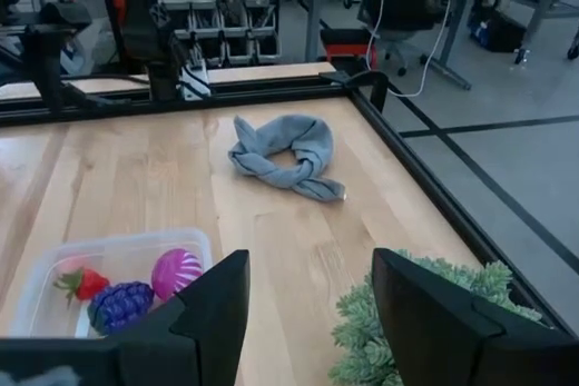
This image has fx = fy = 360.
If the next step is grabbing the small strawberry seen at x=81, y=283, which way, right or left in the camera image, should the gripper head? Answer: Left.
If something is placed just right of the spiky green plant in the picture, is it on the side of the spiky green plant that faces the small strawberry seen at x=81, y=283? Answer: No.
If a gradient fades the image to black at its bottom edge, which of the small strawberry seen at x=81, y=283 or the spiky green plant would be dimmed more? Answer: The spiky green plant.
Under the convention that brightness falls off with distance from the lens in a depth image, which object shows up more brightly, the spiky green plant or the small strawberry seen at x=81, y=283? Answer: The spiky green plant.
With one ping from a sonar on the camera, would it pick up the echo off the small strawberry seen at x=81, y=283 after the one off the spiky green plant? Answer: Yes.
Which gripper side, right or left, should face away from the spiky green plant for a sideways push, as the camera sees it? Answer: Left.
